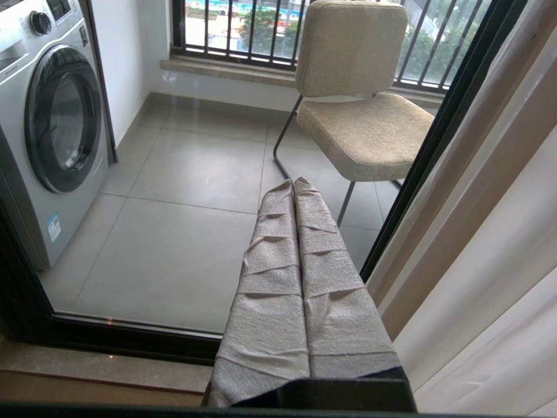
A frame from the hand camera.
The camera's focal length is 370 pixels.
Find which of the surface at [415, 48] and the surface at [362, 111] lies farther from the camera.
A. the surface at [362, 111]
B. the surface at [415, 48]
B. the surface at [415, 48]
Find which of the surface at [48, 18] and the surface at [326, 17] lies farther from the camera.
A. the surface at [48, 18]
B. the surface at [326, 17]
B. the surface at [326, 17]
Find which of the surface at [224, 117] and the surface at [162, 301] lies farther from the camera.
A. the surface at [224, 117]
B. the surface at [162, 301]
A. the surface at [224, 117]
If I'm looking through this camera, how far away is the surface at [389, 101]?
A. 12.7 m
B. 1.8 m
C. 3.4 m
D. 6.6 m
B. 1.8 m
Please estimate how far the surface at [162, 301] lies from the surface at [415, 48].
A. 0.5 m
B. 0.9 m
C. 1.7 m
C. 1.7 m
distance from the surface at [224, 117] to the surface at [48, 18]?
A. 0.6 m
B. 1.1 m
B. 1.1 m
